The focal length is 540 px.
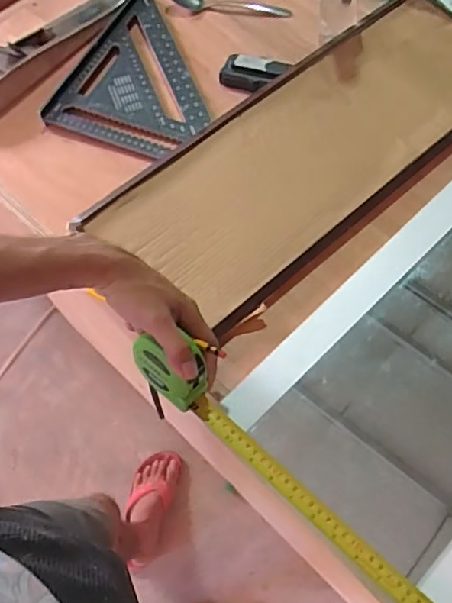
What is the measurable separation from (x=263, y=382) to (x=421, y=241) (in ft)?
0.808

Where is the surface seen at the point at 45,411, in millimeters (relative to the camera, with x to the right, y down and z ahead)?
(-465, 287, 1425)

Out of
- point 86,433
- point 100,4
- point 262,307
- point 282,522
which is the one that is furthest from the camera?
point 86,433

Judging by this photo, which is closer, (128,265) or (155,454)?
(128,265)

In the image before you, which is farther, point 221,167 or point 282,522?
point 282,522

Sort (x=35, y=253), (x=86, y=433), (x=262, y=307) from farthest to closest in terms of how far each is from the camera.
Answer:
(x=86, y=433) > (x=262, y=307) > (x=35, y=253)

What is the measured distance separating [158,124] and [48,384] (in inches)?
36.01

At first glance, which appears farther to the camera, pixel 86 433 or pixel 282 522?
pixel 86 433

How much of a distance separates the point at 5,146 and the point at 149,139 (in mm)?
201

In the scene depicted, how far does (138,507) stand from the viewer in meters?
1.220

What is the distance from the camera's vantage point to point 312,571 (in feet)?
3.869

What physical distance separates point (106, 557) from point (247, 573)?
0.889 metres

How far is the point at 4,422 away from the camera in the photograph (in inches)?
56.00

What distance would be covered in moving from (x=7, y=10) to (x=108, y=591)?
2.902 feet

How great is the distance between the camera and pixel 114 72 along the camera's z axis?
806 millimetres

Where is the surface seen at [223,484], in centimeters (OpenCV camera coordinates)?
(-0.6, 44.3, 129.9)

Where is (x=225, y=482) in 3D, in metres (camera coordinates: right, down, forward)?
(0.000, 0.438, 1.300)

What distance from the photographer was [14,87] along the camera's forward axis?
80.0cm

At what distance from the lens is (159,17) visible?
2.842ft

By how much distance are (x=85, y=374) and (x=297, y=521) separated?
0.661 metres

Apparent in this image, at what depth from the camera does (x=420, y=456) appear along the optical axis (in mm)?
2549

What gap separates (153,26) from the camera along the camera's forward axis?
860 mm

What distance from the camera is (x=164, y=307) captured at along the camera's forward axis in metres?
0.489
